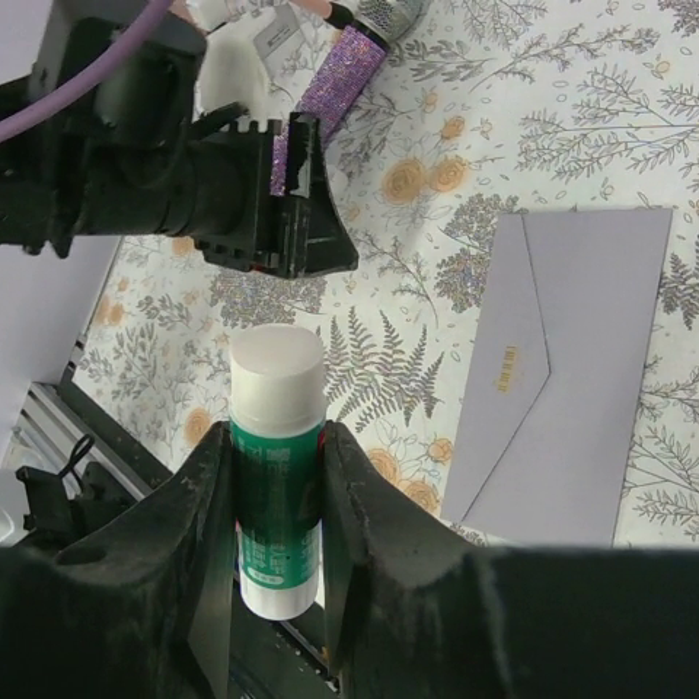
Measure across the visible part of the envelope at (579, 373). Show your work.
True size ~ 10.8 cm
Edges: (471, 354), (640, 385)
Size in pixels = sqrt((640 - 471)**2 + (385 - 354)**2) = 172 px
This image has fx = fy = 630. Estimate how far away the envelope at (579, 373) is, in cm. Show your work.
Distance from the camera = focal length * true size / size in pixels = 630 * 10.8 / 172 = 39.6 cm
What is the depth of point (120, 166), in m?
0.33
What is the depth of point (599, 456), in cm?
37.8
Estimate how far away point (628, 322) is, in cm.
38.2
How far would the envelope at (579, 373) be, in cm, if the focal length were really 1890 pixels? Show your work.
Distance from the camera = focal length * true size / size in pixels = 1890 * 10.8 / 172 = 118.7 cm
